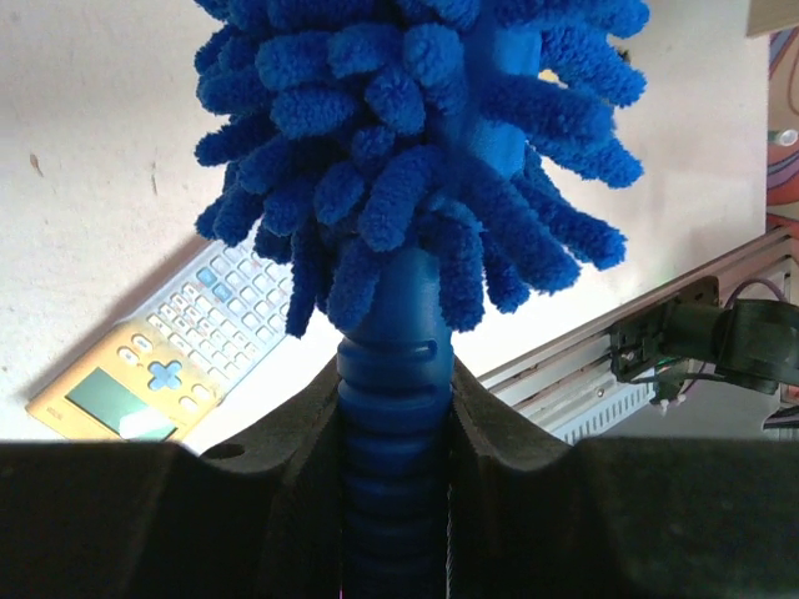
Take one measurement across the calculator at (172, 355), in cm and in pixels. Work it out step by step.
Real span: about 7.6 cm
Edge pixels: (133, 312), (217, 404)
Apparent span = sqrt((217 - 133)^2 + (404 - 312)^2) = 125 px
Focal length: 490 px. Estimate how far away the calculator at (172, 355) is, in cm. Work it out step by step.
Depth = focal length * real span / apparent span = 490 * 7.6 / 125 = 29.8 cm
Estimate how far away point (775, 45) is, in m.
0.610
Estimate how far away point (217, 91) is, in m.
0.090
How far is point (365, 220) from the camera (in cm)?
8.1
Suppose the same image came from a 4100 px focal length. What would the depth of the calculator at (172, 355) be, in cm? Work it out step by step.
Depth = focal length * real span / apparent span = 4100 * 7.6 / 125 = 249.3 cm
